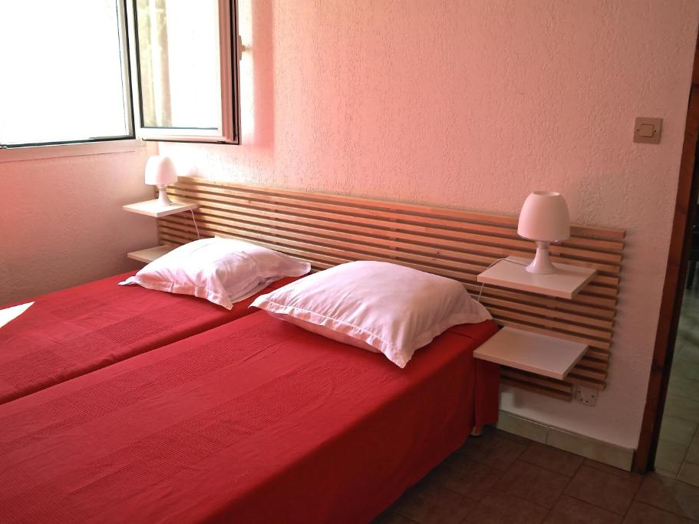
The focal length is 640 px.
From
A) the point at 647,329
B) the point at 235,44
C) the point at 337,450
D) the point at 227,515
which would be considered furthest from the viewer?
the point at 235,44

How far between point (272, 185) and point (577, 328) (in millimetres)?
1622

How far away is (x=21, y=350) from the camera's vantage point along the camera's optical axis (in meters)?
2.32

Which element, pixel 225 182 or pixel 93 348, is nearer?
pixel 93 348

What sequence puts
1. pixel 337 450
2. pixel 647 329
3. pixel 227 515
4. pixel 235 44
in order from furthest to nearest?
pixel 235 44
pixel 647 329
pixel 337 450
pixel 227 515

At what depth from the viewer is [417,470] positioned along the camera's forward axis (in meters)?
2.15

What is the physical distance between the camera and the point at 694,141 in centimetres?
209

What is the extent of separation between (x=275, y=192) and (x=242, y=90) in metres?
0.53

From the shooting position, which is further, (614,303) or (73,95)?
(73,95)

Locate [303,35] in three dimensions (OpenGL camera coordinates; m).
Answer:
(-0.21, 1.03, -2.91)

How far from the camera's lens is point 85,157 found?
3288 mm

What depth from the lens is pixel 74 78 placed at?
10.7ft

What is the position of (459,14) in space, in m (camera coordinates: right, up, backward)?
(0.42, 0.95, -2.47)

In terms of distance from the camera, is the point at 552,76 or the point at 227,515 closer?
the point at 227,515

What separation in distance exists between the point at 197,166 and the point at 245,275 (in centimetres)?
93

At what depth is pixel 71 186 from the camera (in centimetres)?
325

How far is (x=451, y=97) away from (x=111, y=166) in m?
1.88

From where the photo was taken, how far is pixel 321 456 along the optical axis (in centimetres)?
173

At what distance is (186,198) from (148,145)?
0.37 m

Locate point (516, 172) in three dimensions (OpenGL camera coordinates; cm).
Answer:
(64, 35, -247)

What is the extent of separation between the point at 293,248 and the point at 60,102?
1.39m

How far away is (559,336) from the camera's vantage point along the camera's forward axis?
2.45 m

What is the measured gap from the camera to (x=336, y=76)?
9.37ft
